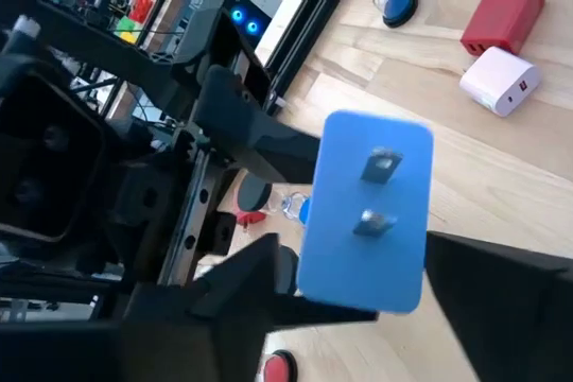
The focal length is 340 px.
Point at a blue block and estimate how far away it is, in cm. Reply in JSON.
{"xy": [361, 271], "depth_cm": 7.8}
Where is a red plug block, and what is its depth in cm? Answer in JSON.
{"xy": [505, 17], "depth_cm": 28.5}
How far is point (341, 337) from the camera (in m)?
0.330
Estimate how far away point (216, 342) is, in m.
0.058
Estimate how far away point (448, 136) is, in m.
0.319
